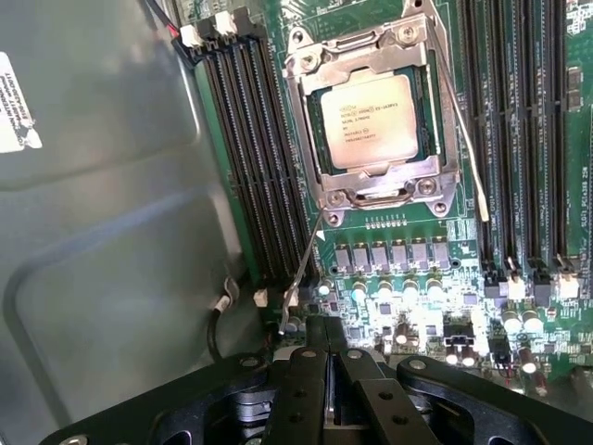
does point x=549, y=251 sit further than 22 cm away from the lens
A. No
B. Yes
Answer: A
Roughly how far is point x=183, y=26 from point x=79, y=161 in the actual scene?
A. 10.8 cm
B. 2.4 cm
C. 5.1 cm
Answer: A
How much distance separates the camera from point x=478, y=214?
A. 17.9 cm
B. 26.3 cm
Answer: A
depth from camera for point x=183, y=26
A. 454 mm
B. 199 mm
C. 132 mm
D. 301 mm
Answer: B
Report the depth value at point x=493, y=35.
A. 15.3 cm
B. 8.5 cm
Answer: A
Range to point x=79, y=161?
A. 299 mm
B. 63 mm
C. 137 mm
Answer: C
